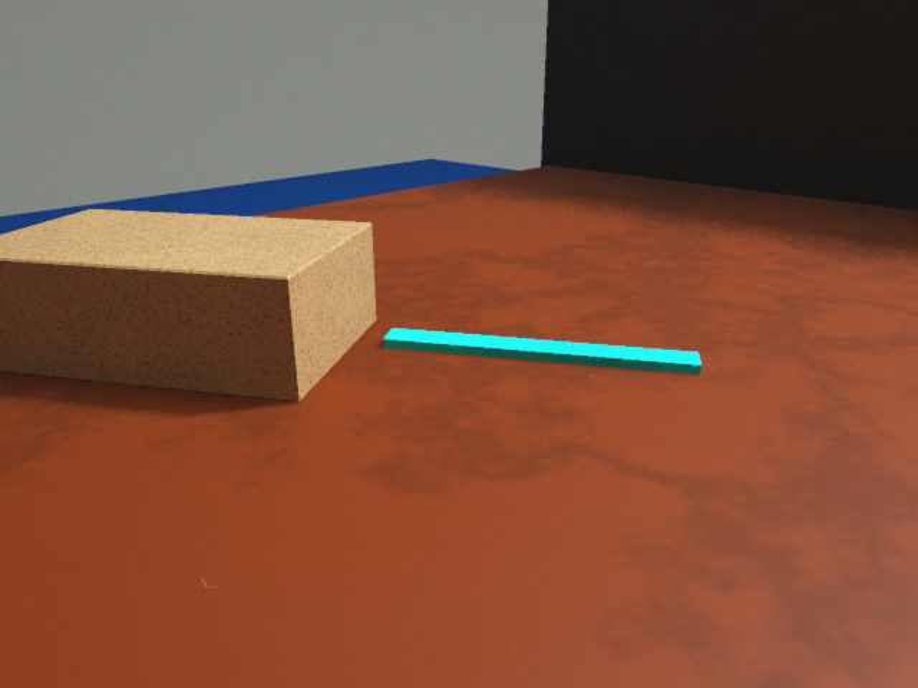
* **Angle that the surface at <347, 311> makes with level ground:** 90°
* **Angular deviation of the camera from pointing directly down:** 68°
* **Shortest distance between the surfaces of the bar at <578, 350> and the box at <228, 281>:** 0.013 m
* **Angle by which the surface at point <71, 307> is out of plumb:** 0°
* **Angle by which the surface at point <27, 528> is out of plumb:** 90°
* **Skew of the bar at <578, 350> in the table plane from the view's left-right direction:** 12°
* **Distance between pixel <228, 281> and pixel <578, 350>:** 0.135 m
